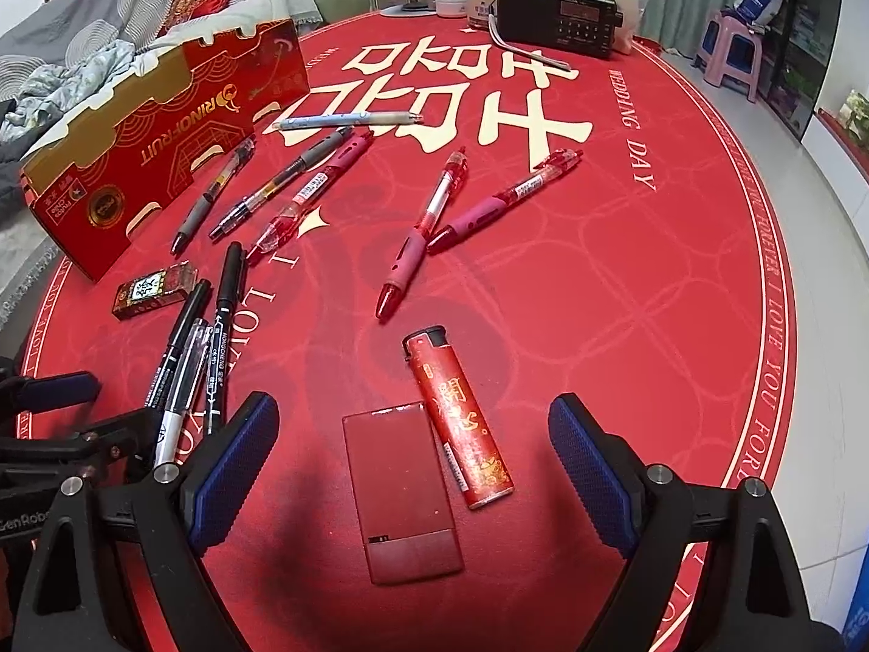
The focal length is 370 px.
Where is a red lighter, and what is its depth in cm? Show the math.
Position in the image: (461, 418)
Edge pixels: (434, 425), (479, 405)
Apparent span = sqrt((479 - 434)**2 + (425 - 405)**2) = 49 px
Physical span ~ 1.9 cm
Distance from the camera = focal length * physical span / apparent span = 370 * 1.9 / 49 = 14.3 cm
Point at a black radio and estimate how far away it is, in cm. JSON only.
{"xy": [558, 20], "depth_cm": 35.7}
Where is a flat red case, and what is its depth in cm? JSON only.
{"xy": [403, 491], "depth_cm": 12.3}
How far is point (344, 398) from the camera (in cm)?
15.6
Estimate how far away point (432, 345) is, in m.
0.16
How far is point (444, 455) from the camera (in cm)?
13.7
